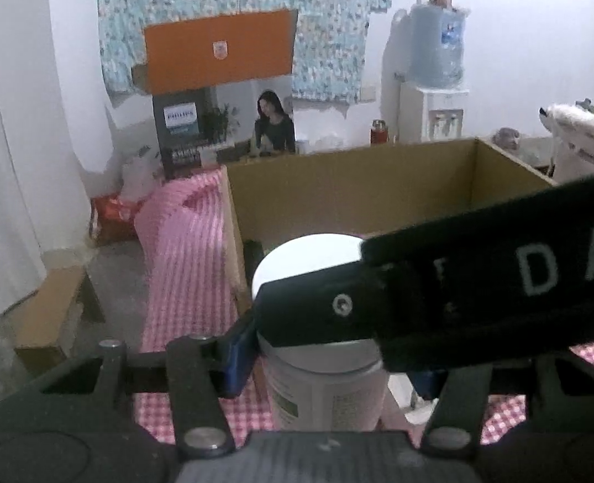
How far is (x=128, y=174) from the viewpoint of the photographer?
169.8cm

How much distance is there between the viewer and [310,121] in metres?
1.979

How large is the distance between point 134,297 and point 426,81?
1.559m

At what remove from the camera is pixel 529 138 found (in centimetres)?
213.4

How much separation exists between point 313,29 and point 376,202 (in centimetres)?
157.4

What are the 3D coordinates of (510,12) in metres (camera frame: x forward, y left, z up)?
(1.774, -1.148, 1.244)

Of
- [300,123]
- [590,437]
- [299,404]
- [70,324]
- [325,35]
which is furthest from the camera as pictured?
[300,123]

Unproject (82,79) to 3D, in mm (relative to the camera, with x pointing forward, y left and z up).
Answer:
(1397, 873, 631)

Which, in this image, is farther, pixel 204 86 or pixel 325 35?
pixel 325 35

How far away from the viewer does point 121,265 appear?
1.324 metres

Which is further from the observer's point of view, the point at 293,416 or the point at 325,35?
the point at 325,35

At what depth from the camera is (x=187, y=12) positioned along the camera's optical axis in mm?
1616

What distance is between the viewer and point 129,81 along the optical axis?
5.596 feet

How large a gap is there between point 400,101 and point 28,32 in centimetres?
171.4

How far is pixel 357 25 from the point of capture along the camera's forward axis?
69.45 inches

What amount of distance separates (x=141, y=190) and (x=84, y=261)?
0.346 metres

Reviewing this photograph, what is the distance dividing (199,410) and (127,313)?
1161 mm

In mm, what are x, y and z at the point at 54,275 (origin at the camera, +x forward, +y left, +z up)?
(978, 659, -98)

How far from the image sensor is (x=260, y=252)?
462 millimetres

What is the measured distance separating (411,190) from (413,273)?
0.446m

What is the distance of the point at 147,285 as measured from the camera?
1220 millimetres

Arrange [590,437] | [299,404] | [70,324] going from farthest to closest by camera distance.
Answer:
1. [70,324]
2. [299,404]
3. [590,437]

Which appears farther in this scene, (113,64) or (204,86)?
(113,64)
